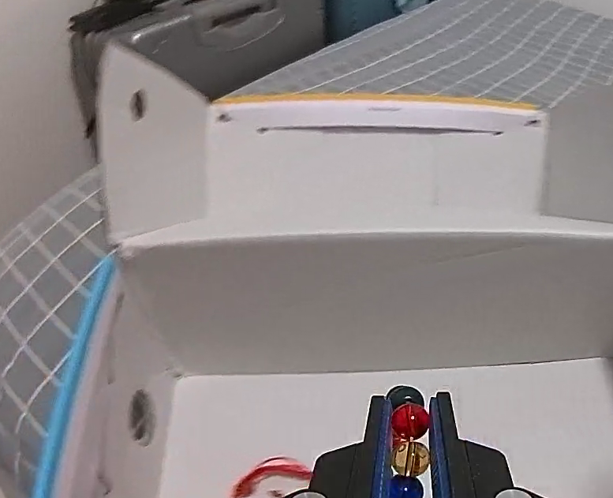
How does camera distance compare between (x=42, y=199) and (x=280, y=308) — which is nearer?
(x=280, y=308)

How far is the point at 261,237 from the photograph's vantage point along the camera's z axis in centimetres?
25.0

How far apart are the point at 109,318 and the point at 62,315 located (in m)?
0.181

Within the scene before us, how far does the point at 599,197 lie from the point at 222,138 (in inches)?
13.78

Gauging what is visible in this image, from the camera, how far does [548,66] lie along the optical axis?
0.791m

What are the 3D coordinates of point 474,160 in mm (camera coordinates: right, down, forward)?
(163, -90, 457)

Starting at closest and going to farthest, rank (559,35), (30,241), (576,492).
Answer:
1. (576,492)
2. (30,241)
3. (559,35)

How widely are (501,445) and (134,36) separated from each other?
69.3 cm

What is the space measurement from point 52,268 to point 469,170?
0.417 meters

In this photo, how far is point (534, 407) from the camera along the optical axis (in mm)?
285

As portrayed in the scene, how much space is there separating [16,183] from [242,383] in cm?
74.5

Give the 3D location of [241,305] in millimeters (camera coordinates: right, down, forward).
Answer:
(-39, 32, 282)

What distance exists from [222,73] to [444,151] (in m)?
0.470

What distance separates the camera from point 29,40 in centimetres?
71.4

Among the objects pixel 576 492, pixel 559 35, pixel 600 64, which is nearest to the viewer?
pixel 576 492

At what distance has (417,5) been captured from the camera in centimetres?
106.5

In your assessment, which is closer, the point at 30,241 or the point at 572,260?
the point at 572,260

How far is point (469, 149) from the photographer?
0.456 metres

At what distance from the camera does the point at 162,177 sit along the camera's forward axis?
1.105 ft

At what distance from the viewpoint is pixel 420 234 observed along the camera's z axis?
24.4 cm

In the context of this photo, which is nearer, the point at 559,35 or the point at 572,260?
the point at 572,260

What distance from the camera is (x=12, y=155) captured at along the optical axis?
2.561ft

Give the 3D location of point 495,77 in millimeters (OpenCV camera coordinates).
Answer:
(308, -301, 749)
